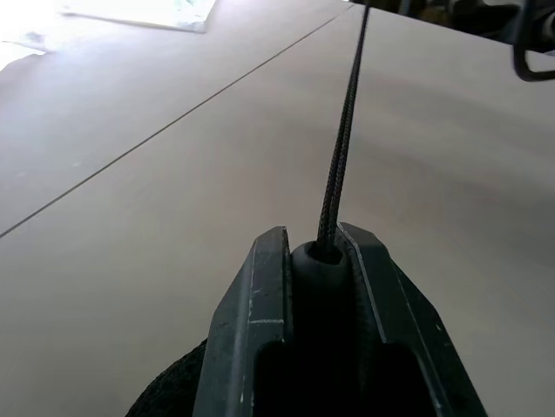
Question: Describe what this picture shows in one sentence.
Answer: A dark gripper with worn edges holds a black piece with a dark braided cord coming out of it, above a pale, plain surface with a thin dark line across it.

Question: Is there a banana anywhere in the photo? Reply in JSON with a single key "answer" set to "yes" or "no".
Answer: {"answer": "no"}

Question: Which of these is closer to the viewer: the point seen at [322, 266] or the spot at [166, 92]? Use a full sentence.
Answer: Of the spot at [166, 92] and the point seen at [322, 266], the one nearer the lens is the point seen at [322, 266].

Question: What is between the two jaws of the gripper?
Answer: a black piece with a cord

